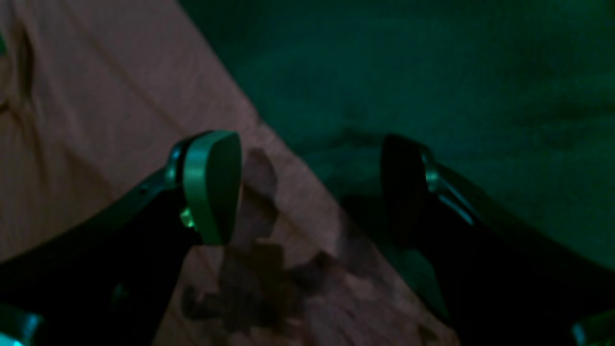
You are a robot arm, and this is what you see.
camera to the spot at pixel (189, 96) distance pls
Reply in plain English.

Close to 0.145 m.

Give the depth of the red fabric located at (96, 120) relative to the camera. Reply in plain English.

0.150 m.

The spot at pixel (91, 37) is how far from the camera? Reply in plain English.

Depth: 0.149 m.

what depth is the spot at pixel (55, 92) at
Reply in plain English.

Estimated at 0.152 m.

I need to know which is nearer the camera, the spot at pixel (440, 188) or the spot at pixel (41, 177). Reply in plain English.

Going with the spot at pixel (440, 188).

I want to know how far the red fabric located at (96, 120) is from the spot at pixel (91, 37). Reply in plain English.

About 0.048 m apart.

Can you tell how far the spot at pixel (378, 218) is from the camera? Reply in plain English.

About 0.136 m from the camera.

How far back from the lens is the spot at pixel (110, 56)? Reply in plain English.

Around 0.148 m.

